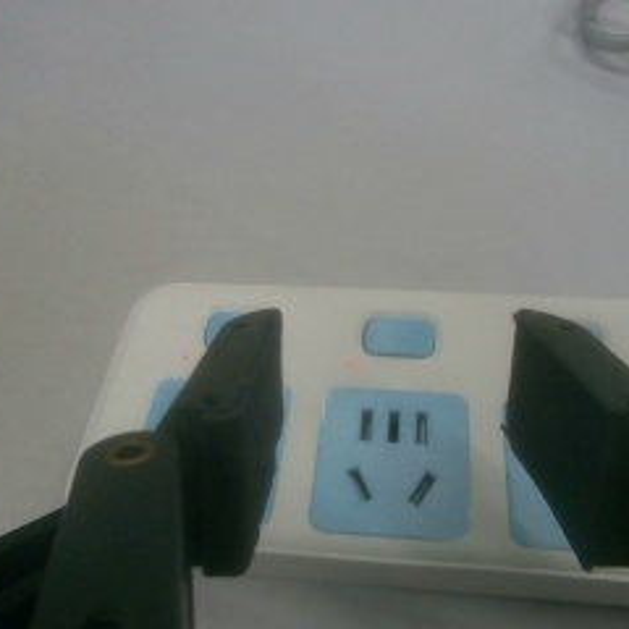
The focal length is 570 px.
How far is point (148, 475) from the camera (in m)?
0.064
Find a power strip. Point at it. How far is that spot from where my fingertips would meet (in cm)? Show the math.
Where the fingertips would meet: at (392, 347), depth ~ 11.2 cm
Power strip: at (407, 507), depth ~ 12.2 cm
Forward = object depth - fingertip depth = 12.2 - 11.2 = 1.0 cm
Right of the fingertips ~ 0.4 cm
Down from the fingertips ~ 3.5 cm
Distance = sqrt(forward**2 + right**2 + down**2) = sqrt(1.0**2 + 0.4**2 + 3.5**2) = 3.7 cm
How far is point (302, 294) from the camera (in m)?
0.157
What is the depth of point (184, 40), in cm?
28.7
